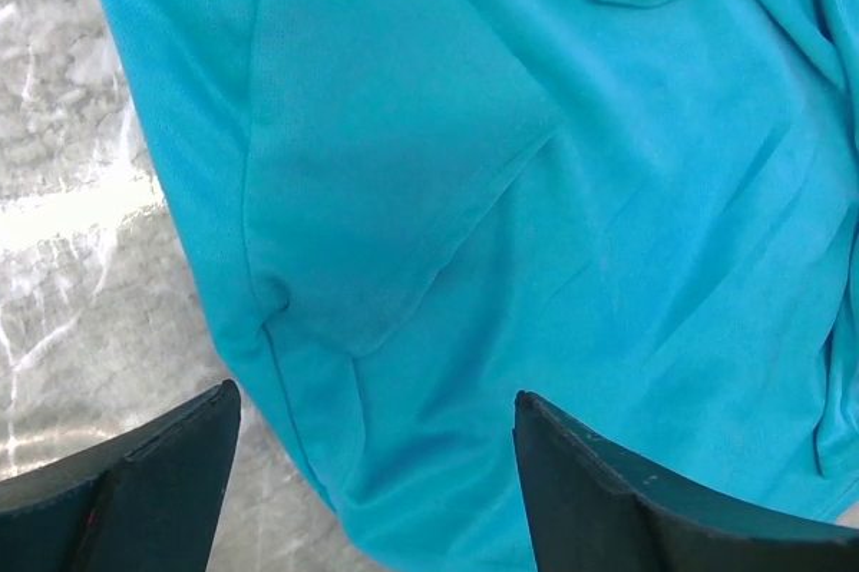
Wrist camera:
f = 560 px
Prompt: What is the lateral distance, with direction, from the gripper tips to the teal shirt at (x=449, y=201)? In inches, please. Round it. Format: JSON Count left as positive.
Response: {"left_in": -1}

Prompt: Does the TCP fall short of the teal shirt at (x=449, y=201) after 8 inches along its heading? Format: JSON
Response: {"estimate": false}

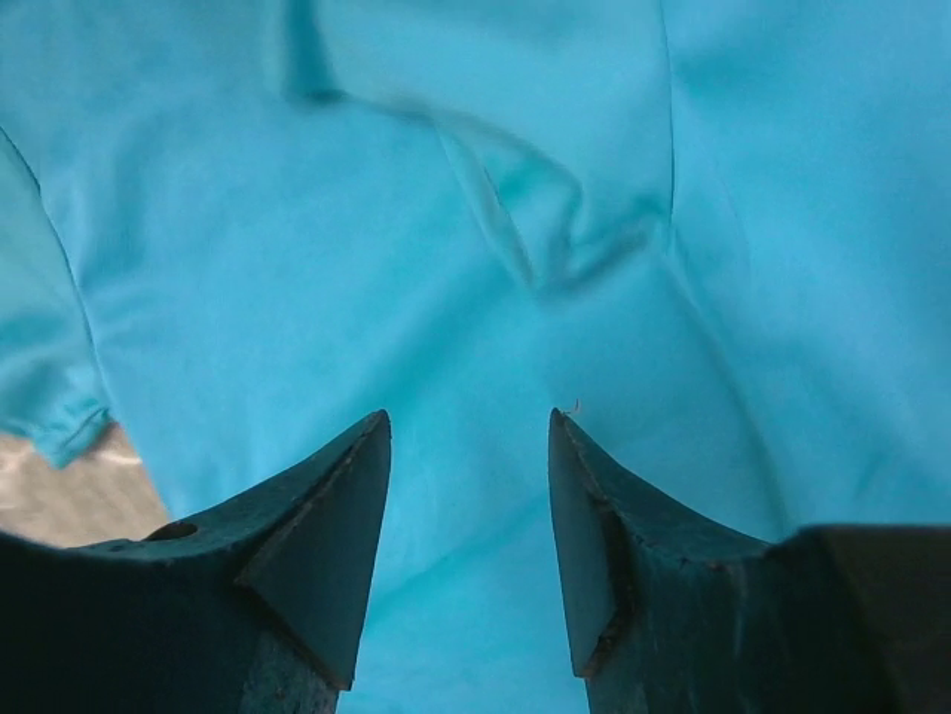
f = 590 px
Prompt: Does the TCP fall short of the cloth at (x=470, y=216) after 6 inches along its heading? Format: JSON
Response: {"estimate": false}

